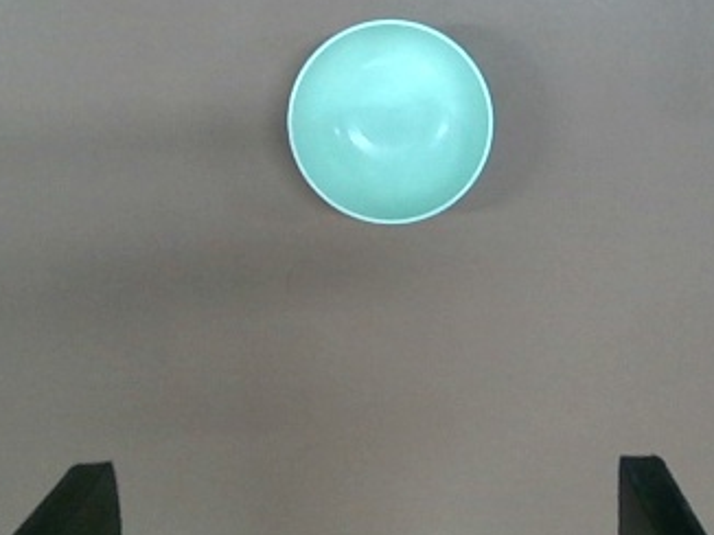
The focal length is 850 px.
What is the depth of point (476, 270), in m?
0.620
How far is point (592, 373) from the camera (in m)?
0.630
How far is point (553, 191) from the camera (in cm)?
60.9
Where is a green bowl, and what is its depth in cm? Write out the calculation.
Pixel: (388, 101)
Opposite edges: (288, 121), (491, 121)
Size in the image = 491 - 288 = 203 px
Physical size ≈ 13.8 cm
Distance from the camera = focal length * physical size / size in the image = 850 * 13.8 / 203 = 57.8 cm
